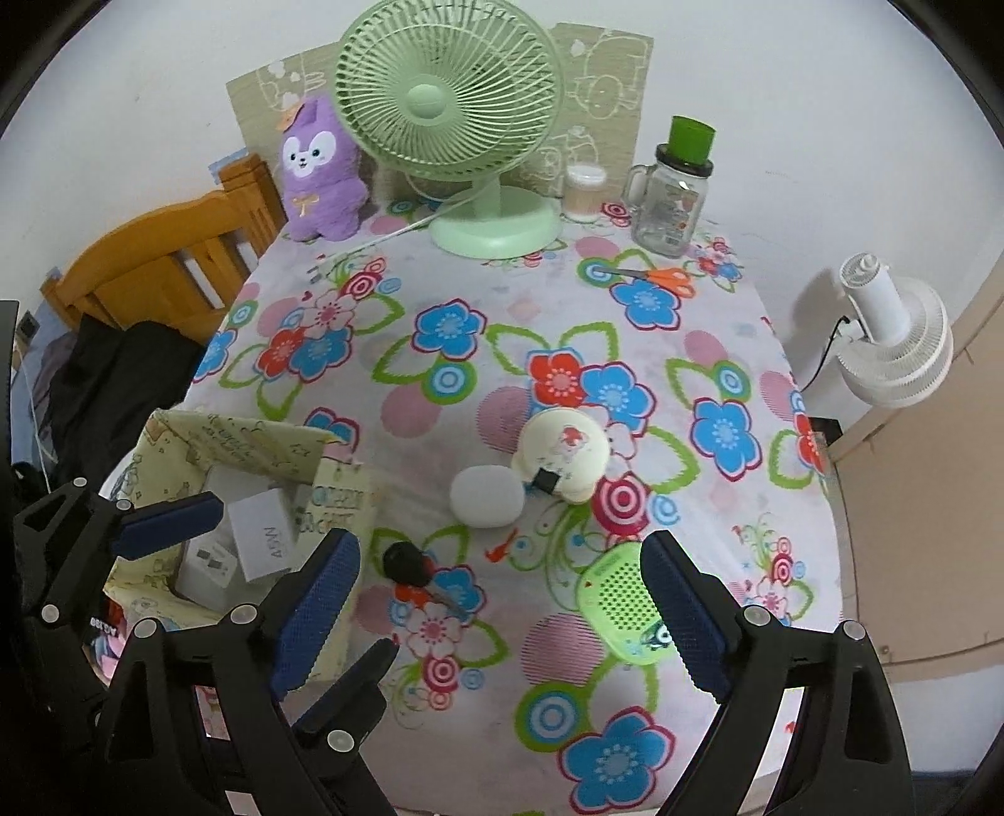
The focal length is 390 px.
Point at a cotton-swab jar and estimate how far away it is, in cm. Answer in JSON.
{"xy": [584, 193], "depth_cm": 43.2}
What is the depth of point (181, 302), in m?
0.635
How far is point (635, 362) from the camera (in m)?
0.355
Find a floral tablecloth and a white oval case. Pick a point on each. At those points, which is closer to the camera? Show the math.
Floral tablecloth: pixel (452, 388), depth ~ 34.4 cm
White oval case: pixel (486, 497), depth ~ 28.0 cm
Compare the depths: 28.0 < 34.4
Answer: white oval case
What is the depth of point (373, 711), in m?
0.087
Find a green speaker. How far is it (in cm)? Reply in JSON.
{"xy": [620, 595], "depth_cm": 25.0}
